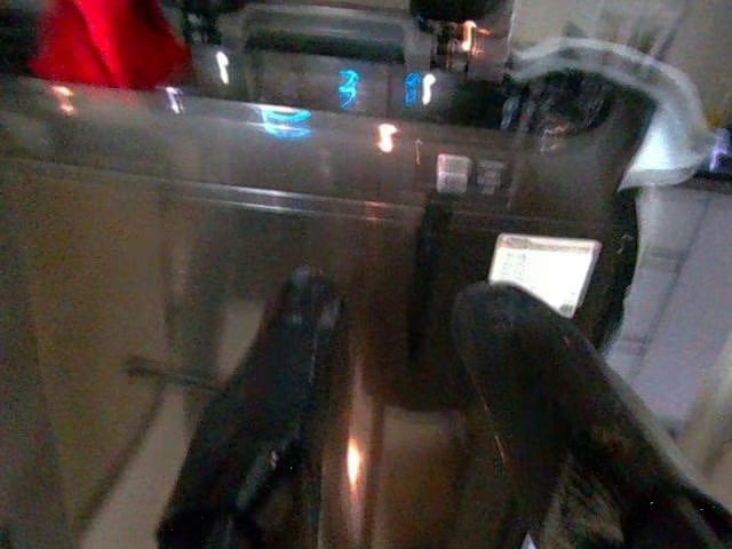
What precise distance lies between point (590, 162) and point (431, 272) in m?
0.112

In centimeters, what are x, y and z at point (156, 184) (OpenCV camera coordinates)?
(-13.5, -5.4, 29.6)

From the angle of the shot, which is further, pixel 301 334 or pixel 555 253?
pixel 555 253

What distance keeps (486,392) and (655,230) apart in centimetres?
24.5

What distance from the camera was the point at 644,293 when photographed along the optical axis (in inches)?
11.38

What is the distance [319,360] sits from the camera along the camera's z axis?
0.226 feet

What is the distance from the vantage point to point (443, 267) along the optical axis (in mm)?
291

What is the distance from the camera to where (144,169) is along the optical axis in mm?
294

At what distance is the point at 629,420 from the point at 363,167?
0.777ft

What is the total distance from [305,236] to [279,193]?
0.101 feet

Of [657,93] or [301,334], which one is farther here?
[657,93]

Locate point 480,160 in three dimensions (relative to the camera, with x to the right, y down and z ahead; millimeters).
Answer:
(68, -64, 274)

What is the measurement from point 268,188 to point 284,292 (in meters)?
0.209

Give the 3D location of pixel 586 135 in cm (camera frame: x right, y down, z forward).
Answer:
(12.7, -7.7, 26.7)

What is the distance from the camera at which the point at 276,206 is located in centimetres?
29.0

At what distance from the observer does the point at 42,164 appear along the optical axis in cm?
30.2

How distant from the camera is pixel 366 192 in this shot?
0.925 feet

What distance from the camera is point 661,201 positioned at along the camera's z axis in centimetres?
27.0

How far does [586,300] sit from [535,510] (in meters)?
0.250

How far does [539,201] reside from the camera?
276mm
